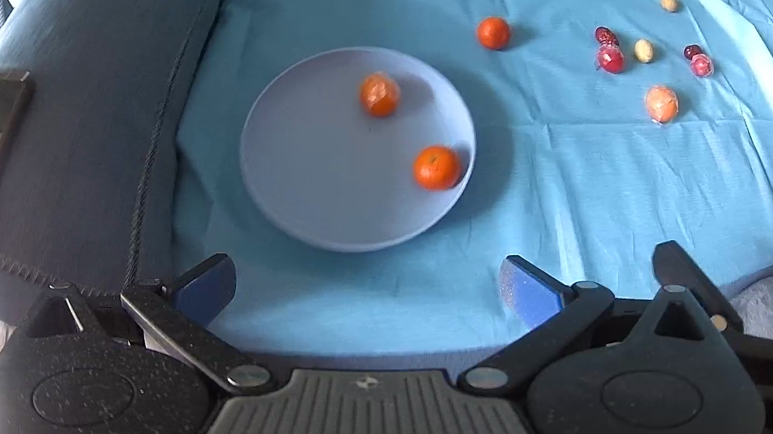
From which side should air be blown at the big blue cloth @ (577, 186) to move it away from the photo's middle, left or right?
=> left
If the arm adds an item to the right end of the row formed by the red fruit @ (610, 58) and the orange @ (434, 168), which one does it go next to, the orange @ (434, 168) or the red fruit @ (610, 58)?
=> the red fruit
